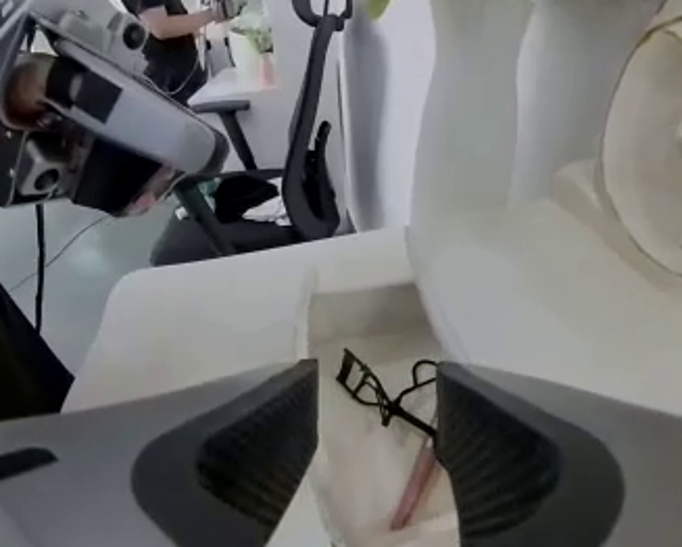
Question: How far is the surface at (451, 59) away from the slim pink stick at (416, 485) in cm? Roughly is fine.
Answer: Roughly 28 cm in a straight line.

Question: How far is the black eyelash curler at (376, 387) away from the surface at (472, 168) in cm? Roughly is fine.
Answer: Roughly 18 cm in a straight line.

Question: How far is the vanity table at (597, 316) away from the open drawer at (353, 307) in cm? Roughly is fine.
Answer: Roughly 15 cm in a straight line.

Question: How far is the surface at (557, 378) away from the surface at (174, 253) in cm? Roughly is fine.
Answer: Roughly 98 cm in a straight line.

Question: How far is the surface at (543, 372) away from the surface at (418, 355) in cm? Roughly is fine.
Answer: Roughly 11 cm in a straight line.

Question: farther from camera: the slim pink stick at (416, 485) or the vanity table at (597, 316)?
Answer: Looks like the slim pink stick.

Question: Is the black eyelash curler at (376, 387) further back in the scene than the surface at (543, 372)?
Answer: Yes.

